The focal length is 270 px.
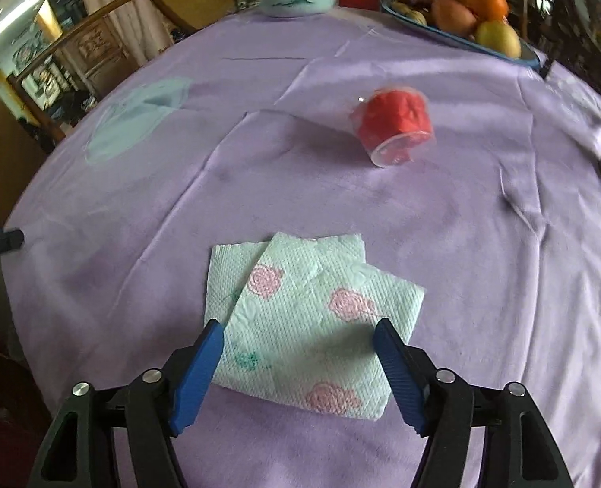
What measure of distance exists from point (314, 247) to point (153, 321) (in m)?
0.101

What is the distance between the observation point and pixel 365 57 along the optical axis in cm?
23.8

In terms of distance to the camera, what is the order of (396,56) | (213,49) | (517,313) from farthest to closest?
(213,49), (396,56), (517,313)

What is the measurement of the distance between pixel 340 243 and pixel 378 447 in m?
0.106

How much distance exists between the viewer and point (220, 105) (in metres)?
0.215

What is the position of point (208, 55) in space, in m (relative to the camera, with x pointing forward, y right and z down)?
(0.291, -0.130, -0.271)

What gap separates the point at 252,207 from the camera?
0.157 meters

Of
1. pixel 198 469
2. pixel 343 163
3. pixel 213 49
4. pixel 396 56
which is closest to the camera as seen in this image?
pixel 198 469

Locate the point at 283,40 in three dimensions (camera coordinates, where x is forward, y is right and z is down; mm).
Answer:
(283, -23, -278)

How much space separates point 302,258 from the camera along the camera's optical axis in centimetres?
13.6

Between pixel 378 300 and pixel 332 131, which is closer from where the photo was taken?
pixel 378 300

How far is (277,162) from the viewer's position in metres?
0.171

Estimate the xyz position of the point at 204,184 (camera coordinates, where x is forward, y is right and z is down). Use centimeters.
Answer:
(17.1, -6.6, -4.2)

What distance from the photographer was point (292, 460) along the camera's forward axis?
0.304ft

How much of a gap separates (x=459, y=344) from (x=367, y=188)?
0.103 metres

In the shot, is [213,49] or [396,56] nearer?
[396,56]

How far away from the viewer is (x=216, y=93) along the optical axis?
22.8cm

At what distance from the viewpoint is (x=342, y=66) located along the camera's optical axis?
0.748ft

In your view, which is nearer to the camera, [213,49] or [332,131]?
[332,131]

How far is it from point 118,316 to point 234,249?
8.8 centimetres

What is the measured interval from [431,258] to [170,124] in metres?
0.244

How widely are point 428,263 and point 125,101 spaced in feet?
1.293

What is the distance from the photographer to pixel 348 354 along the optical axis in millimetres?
112
